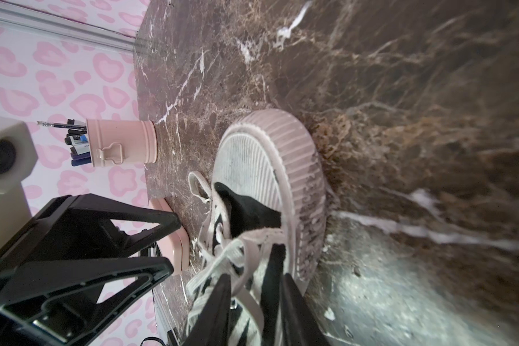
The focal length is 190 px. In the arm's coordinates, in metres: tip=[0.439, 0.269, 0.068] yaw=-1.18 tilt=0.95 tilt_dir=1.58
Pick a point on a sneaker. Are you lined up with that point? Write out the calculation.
Sneaker: at (260, 238)
Where the gripper would land if lowered straight down: (273, 272)
Error right in the image ≈ -0.008 m
Error up in the image ≈ 0.015 m
Image right, in the arm's axes = (cos(yaw), sin(yaw)) = (cos(-1.18), sin(-1.18)) = (0.381, -0.925)
Image up, in the arm's axes = (-sin(yaw), cos(yaw)) = (0.925, 0.381)
Move = error right × image right + error up × image up = -0.008 × (0.381, -0.925) + 0.015 × (0.925, 0.381) = (0.011, 0.013) m
New position = tip + move = (0.439, 0.269) + (0.011, 0.013) = (0.450, 0.282) m
Length of the move = √(0.011² + 0.013²) = 0.017 m
Lined up (within 0.02 m)? 0.017 < 0.02, so yes
